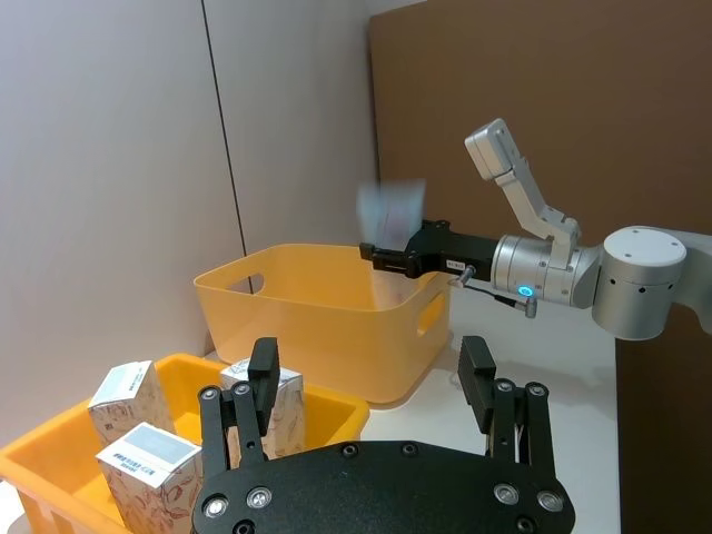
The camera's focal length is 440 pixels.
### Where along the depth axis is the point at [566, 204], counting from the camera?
~0.799 m.

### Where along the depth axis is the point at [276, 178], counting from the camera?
~0.726 m.

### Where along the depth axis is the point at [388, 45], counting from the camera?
~0.890 m.

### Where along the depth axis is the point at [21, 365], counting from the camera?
~0.416 m.

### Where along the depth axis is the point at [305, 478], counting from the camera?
~0.123 m.

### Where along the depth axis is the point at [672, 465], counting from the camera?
~0.792 m.

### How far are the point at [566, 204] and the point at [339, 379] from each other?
~0.568 m.

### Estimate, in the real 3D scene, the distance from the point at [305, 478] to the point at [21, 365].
~0.424 m.

